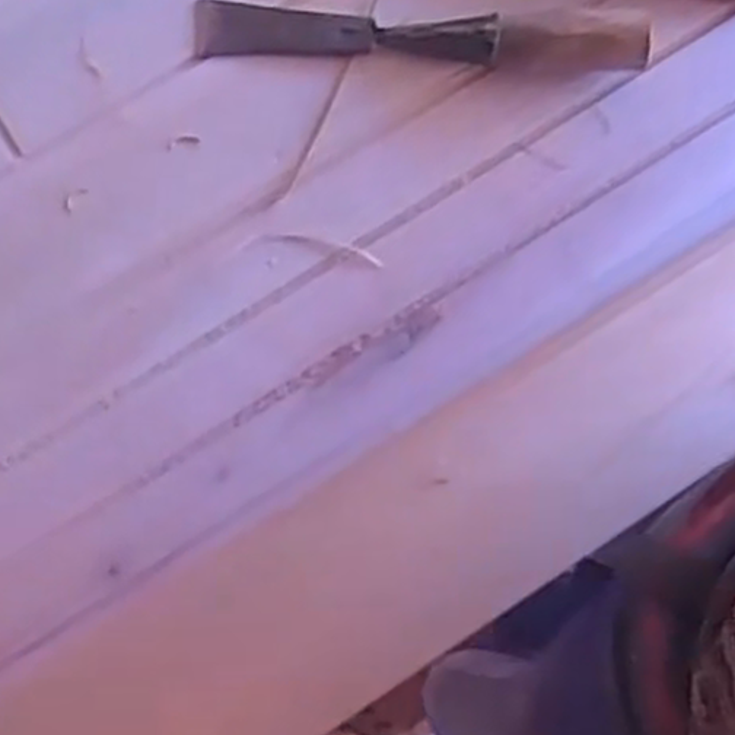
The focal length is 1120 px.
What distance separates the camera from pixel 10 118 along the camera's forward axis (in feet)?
2.231

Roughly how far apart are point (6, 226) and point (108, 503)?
0.595 feet

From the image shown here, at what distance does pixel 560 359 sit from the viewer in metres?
0.717

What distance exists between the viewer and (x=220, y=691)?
2.125 ft

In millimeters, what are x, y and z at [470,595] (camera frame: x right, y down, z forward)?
(59, 133, 674)

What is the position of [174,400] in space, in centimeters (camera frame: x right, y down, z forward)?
(-11.8, 2.0, 67.6)

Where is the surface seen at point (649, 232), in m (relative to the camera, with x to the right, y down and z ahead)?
(0.176, -0.086, 0.739)

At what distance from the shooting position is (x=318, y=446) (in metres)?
0.683

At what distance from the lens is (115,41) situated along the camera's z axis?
700 millimetres

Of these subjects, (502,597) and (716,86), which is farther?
(716,86)

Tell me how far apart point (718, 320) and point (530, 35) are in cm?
21.2

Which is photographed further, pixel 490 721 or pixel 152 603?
pixel 490 721

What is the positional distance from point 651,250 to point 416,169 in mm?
156

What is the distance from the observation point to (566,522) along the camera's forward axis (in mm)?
685

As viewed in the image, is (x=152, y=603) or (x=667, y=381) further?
(x=667, y=381)

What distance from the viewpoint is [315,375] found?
27.21 inches

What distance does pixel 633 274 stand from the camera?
2.404ft

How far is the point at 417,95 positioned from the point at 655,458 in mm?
269

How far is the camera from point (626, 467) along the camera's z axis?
0.698 meters

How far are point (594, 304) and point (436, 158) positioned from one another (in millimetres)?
134

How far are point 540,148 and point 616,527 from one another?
0.789ft
